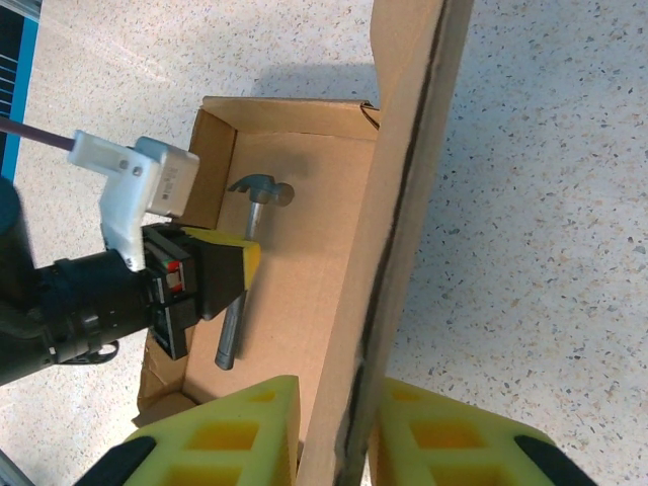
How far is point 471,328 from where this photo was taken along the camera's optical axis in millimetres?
259

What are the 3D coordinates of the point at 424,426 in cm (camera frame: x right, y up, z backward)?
(1.8, -3.2, -7.1)

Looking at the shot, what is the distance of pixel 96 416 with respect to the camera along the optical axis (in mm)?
467

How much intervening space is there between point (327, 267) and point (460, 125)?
0.142m

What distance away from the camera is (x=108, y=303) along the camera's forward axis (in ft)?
0.755

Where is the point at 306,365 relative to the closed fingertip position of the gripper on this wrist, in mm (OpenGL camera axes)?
(-17, -60, -223)

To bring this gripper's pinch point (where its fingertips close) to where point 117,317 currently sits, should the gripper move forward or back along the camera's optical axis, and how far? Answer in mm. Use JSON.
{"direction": "forward", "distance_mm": 142}

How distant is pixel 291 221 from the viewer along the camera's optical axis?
1.097 ft

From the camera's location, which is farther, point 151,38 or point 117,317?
point 151,38

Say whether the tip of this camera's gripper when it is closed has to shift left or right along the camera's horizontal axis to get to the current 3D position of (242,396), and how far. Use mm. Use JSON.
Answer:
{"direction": "left", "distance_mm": 18}

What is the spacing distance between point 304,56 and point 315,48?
0.012 m

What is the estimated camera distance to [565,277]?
23.3 cm

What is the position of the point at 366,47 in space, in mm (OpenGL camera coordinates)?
(32, 160, -315)

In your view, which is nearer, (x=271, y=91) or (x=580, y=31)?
(x=580, y=31)

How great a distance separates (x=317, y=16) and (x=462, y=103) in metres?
0.159

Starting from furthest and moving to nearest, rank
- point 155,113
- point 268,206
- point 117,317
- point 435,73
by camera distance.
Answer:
point 155,113 > point 268,206 > point 117,317 > point 435,73

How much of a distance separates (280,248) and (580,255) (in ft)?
0.708

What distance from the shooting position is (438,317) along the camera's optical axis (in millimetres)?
270

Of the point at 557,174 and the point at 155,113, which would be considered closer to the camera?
the point at 557,174

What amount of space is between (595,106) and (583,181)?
4.5cm

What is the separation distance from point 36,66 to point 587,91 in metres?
0.752

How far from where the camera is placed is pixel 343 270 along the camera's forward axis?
1.001 ft

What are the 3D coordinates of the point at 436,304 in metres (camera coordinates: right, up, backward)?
(0.076, -0.039, -0.271)

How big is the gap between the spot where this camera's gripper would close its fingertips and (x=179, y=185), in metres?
0.188

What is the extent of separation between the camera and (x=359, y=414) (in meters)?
0.067

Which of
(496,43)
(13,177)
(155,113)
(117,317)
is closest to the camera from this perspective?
(117,317)

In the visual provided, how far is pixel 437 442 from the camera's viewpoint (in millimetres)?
72
